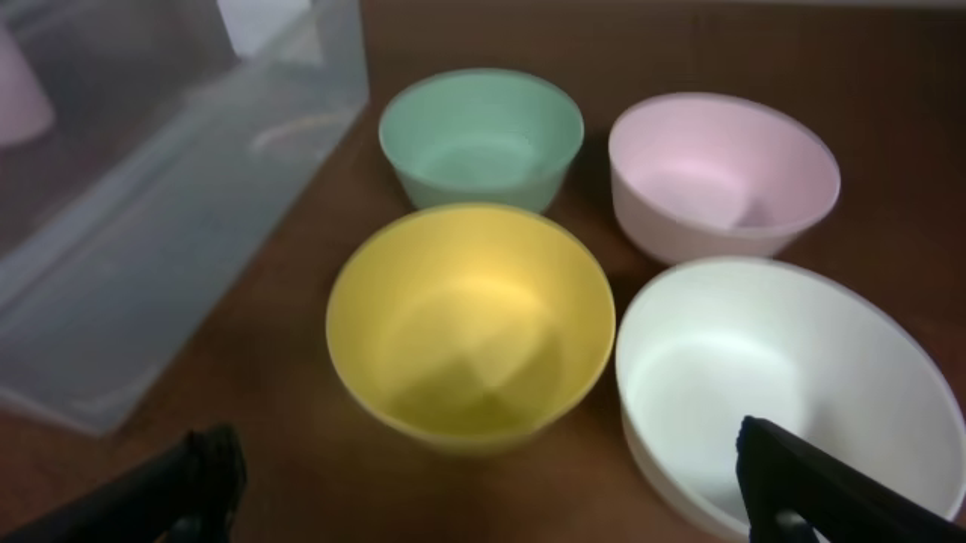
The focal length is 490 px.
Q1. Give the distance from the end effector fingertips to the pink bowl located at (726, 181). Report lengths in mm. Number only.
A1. 290

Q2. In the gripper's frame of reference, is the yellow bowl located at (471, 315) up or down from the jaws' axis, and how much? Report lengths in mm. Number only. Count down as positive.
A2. 60

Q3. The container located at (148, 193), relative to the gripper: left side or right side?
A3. left

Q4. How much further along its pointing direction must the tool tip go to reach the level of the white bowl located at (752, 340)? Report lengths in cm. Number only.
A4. 13.3

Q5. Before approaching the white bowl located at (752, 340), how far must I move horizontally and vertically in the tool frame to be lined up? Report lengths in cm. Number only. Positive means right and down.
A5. 13.4, 6.0

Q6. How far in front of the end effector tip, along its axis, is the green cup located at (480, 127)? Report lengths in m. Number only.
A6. 0.293

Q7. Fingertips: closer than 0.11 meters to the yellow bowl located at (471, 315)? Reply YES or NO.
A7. NO

